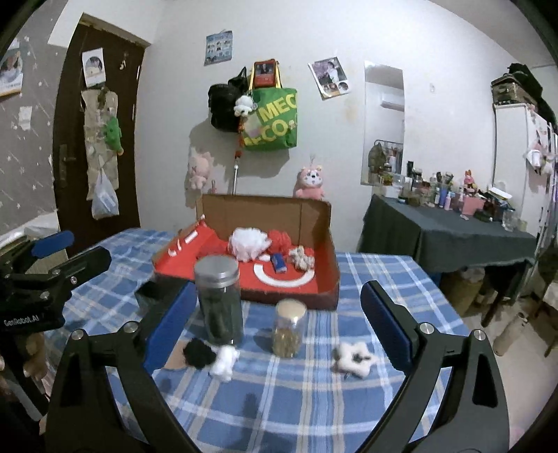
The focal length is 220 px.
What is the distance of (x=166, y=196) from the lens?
152.5 centimetres

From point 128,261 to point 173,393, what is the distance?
0.389m

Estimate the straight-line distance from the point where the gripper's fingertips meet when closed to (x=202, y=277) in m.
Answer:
0.134

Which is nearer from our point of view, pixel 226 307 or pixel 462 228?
pixel 226 307

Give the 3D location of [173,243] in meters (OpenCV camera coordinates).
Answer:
(-0.236, 0.047, 0.447)

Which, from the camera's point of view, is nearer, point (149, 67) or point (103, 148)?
point (103, 148)

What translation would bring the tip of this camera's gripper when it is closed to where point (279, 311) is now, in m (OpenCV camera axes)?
(0.002, 0.071, 0.116)

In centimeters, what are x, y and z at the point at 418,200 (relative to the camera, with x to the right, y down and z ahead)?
(83.9, -13.0, 108.0)

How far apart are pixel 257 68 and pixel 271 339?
138.0cm

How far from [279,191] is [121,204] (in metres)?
1.232

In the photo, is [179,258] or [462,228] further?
[462,228]

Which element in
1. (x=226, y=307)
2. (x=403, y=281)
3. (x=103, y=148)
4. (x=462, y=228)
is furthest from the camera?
(x=103, y=148)

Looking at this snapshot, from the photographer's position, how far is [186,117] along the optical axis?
51.93 inches

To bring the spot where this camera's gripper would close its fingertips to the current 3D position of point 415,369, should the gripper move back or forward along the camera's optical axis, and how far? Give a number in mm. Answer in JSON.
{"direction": "back", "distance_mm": 85}

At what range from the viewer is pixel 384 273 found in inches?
18.44

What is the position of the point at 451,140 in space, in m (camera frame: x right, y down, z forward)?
(1.288, -0.606, 1.119)

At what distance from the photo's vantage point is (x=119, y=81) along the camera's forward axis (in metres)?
1.031

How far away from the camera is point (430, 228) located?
70.2 cm

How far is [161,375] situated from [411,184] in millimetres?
1402

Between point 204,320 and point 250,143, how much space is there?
1087mm

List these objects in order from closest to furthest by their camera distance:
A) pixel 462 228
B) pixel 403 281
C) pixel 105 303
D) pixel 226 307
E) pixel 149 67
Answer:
pixel 226 307, pixel 105 303, pixel 403 281, pixel 462 228, pixel 149 67

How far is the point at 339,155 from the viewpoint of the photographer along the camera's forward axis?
129.0 cm

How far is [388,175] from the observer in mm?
1257

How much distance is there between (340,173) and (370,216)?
1.114 feet

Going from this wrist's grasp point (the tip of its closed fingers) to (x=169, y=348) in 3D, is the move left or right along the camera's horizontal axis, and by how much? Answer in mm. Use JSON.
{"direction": "left", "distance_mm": 47}

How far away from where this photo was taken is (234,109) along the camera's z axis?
1.054 meters

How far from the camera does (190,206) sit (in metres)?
1.523
